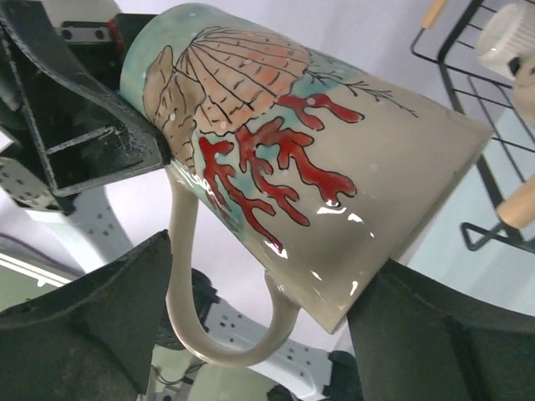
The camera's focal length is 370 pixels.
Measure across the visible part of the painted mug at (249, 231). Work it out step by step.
Actual span ≈ 12.1 cm
Endpoints: (196, 354), (326, 55)
Apparent span = √((326 - 196)² + (354 - 55)²) = 326 px
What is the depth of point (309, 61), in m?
0.124
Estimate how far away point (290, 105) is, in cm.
11.4
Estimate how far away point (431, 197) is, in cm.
9.4
